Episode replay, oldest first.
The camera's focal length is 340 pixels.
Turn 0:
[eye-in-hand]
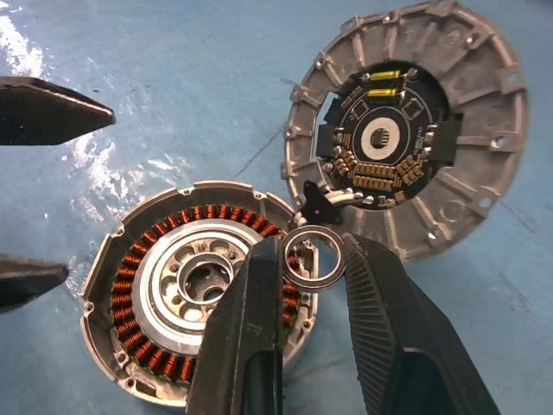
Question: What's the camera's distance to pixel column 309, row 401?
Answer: 134 mm.

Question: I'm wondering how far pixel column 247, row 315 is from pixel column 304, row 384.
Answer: 88 mm.

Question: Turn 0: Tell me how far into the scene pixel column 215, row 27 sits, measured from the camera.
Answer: 326 mm.

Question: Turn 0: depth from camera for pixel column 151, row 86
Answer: 271 mm.

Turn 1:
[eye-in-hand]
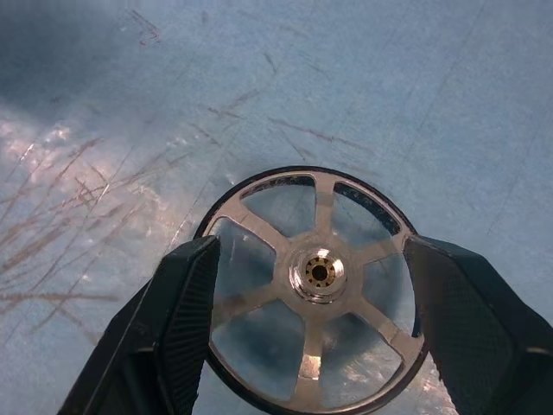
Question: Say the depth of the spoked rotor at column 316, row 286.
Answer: 115 mm.

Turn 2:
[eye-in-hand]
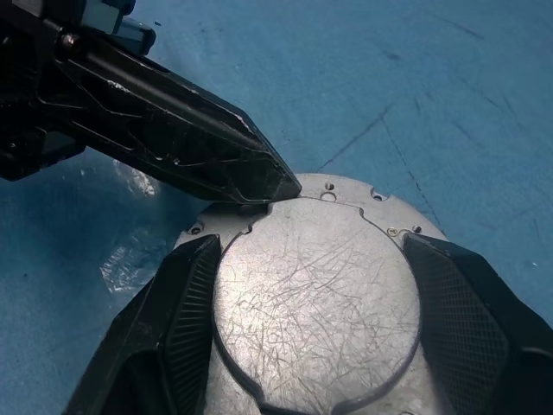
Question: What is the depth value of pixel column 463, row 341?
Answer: 72 mm.

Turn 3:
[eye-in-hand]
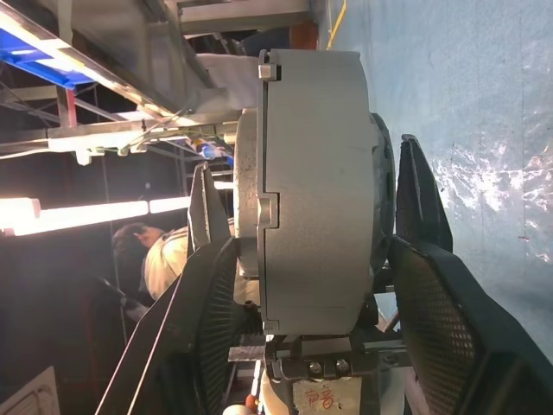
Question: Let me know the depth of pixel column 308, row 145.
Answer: 85 mm.

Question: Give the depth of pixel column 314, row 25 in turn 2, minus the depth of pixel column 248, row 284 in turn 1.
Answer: 94 mm.

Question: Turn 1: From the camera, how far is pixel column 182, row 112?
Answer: 144 mm.

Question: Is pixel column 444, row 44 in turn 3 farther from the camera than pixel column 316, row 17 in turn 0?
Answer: No.

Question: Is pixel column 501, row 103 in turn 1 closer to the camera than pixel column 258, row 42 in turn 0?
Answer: Yes.

